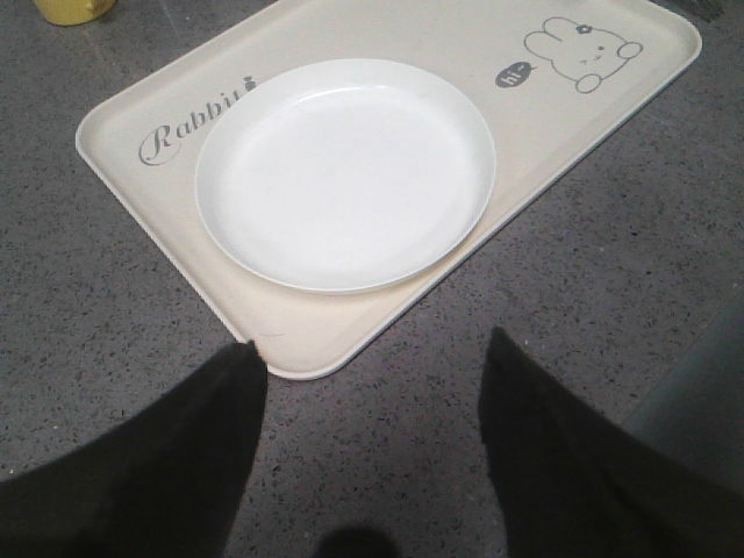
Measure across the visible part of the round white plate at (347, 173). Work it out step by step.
Actual size ~ 18.2 cm
Edges: (197, 176), (494, 176)
Size in the image = 494 - 197 = 297 px
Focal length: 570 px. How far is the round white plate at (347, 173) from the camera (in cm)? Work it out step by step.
Depth = focal length * actual size / size in the image = 570 * 18.2 / 297 = 34.9 cm
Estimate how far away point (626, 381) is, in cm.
28.5
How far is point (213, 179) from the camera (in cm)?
35.9
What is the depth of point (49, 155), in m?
0.403
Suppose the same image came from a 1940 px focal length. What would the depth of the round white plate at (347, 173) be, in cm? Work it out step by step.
Depth = focal length * actual size / size in the image = 1940 * 18.2 / 297 = 118.9 cm
